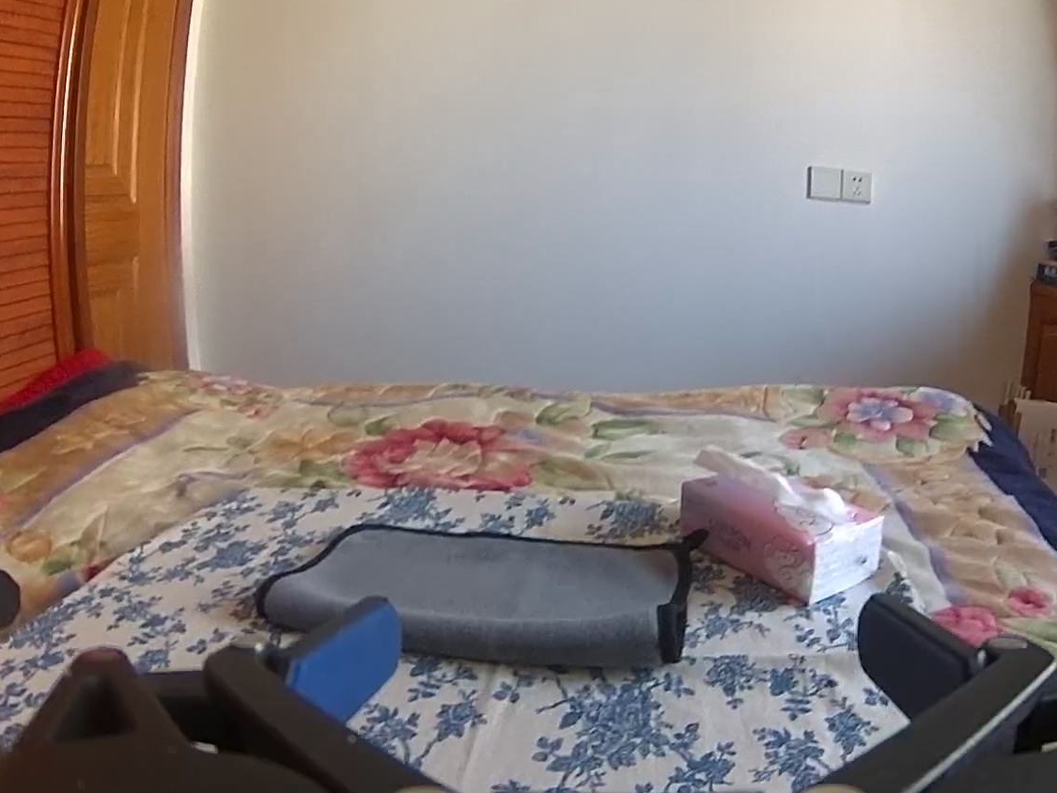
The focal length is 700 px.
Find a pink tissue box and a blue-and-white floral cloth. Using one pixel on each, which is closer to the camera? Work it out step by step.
Pink tissue box: at (814, 557), depth: about 47.1 cm
Blue-and-white floral cloth: at (771, 701), depth: about 37.6 cm
Compare the depths: 37.6 < 47.1
Closer to the camera: blue-and-white floral cloth
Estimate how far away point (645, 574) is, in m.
0.51
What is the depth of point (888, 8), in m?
1.45
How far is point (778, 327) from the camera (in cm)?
172.1
